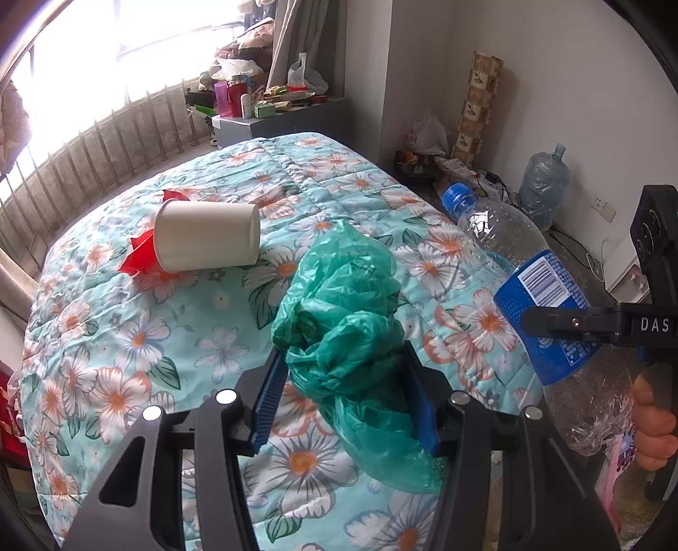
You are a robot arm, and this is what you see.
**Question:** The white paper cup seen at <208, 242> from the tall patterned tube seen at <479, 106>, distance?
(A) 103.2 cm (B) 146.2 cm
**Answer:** B

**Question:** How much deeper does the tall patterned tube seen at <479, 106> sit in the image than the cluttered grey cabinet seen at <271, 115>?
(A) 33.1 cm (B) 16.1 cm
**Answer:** B

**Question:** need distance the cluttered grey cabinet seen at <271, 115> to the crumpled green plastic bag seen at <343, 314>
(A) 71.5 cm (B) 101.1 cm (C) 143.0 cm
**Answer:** B

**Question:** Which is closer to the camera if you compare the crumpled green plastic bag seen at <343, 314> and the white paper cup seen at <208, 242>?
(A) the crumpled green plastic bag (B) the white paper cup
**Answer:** A

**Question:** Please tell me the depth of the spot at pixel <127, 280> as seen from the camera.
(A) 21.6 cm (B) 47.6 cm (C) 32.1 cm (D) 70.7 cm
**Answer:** A

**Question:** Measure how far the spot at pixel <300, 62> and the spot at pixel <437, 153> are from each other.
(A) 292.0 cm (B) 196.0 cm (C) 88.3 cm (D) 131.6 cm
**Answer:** C

